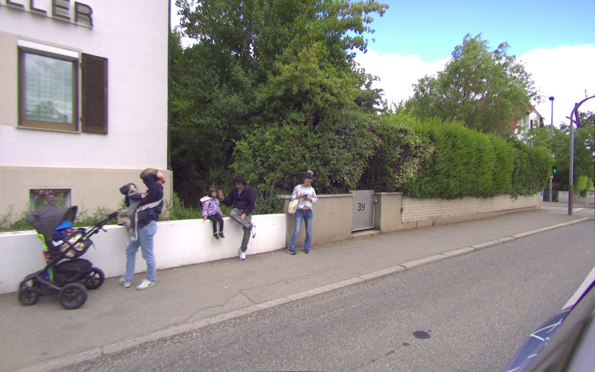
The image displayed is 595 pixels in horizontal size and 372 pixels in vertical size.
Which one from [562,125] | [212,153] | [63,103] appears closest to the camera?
[63,103]

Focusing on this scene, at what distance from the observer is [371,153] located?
8.40m

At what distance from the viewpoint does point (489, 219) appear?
39.4 feet

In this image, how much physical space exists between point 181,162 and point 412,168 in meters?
7.26

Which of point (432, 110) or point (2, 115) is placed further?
point (432, 110)

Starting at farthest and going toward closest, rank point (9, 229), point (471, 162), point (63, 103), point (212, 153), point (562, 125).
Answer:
point (562, 125)
point (471, 162)
point (212, 153)
point (63, 103)
point (9, 229)

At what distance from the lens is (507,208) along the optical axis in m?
14.2

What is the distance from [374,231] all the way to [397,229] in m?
1.08

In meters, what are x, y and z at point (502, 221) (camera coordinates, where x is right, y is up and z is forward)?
(7.69, -1.39, 11.34)

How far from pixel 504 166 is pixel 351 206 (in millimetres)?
8831

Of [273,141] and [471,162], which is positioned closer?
[273,141]

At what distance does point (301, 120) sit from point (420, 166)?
434 cm

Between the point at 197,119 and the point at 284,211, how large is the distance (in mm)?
3329

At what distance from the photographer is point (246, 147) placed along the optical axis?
6803 millimetres

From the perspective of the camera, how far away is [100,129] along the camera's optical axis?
264 inches

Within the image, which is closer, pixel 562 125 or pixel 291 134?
pixel 291 134

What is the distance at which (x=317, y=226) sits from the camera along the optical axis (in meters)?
6.76

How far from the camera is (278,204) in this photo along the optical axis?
21.0 ft

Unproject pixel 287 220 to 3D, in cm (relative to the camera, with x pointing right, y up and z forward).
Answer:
(-12, -74, 627)

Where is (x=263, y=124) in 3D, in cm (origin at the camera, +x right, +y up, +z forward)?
(-65, 120, 658)

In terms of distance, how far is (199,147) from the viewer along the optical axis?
10556 millimetres

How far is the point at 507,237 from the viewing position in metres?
8.33

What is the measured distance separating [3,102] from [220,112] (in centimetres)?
408
